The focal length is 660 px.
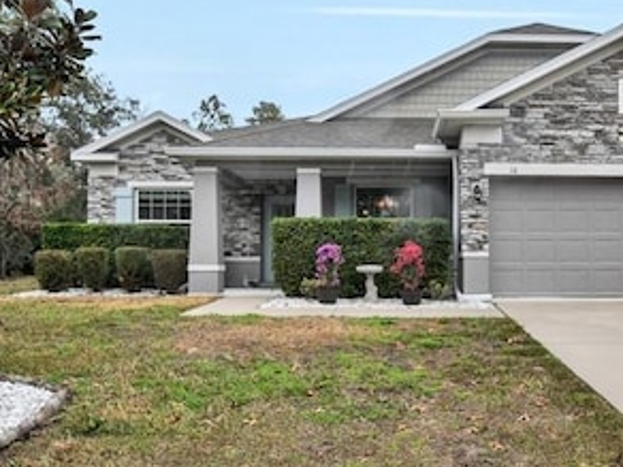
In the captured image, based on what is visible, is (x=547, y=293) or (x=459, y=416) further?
(x=547, y=293)

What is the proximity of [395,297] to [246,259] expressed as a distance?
196 inches

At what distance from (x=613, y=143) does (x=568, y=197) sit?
1.34 metres

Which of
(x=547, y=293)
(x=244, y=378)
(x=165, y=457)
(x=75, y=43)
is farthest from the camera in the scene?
(x=547, y=293)

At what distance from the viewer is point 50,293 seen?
55.0ft

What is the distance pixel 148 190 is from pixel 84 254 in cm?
367

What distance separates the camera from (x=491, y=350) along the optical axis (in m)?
7.45

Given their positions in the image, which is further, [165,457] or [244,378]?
[244,378]

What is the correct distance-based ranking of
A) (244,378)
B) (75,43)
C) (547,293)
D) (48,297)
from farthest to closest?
(48,297) > (547,293) > (244,378) > (75,43)

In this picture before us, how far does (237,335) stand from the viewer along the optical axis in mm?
9003

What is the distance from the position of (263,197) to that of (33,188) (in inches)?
425

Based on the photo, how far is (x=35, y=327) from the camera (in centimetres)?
1036

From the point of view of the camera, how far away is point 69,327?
406 inches

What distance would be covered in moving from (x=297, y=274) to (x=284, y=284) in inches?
14.8

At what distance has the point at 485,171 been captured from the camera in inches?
488

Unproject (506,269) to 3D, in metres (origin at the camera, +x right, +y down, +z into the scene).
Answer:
(3.82, 0.71, 12.48)

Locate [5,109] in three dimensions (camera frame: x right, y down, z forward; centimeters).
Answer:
(-198, -81, 486)

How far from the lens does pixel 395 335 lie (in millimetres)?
8744

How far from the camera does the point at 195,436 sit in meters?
4.68

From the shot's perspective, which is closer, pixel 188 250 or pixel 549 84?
pixel 549 84

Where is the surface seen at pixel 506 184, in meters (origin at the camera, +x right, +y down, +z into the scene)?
(3.82, -0.96, 12.52)

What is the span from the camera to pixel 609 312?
10.1 meters

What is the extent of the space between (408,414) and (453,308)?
6.84 meters
